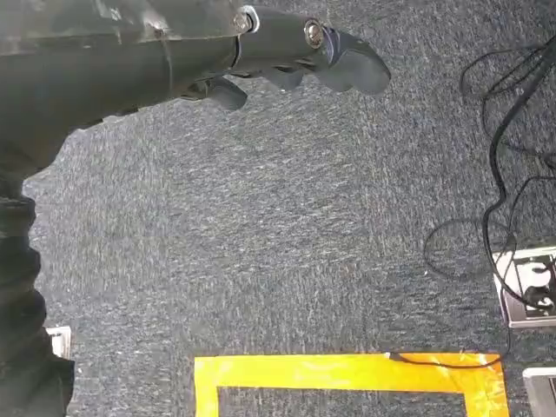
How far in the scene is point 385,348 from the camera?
0.61 meters

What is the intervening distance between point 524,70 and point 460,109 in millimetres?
113

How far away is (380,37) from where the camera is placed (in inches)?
28.76

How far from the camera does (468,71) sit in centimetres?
63.2

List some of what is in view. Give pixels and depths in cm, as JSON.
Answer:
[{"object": "metal floor socket", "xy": [543, 285], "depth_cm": 51.4}]

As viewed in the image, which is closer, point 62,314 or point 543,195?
point 543,195

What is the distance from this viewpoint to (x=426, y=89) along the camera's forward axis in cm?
66.4

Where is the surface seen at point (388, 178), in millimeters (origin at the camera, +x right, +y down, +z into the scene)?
(202, -55, 668)

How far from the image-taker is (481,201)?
584mm

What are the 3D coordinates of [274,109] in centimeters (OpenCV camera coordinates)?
(-0.6, -21.8, 82.4)

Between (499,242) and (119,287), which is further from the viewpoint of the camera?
(119,287)

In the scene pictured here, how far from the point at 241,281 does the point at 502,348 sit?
1.573 feet

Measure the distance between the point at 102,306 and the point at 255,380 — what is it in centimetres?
48.2

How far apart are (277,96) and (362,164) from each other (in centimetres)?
26.5

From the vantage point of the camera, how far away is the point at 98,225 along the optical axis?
3.388 feet

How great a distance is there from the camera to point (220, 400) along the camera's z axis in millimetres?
751

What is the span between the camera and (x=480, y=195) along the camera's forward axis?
1.925ft

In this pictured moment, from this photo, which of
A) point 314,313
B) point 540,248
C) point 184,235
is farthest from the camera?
point 184,235
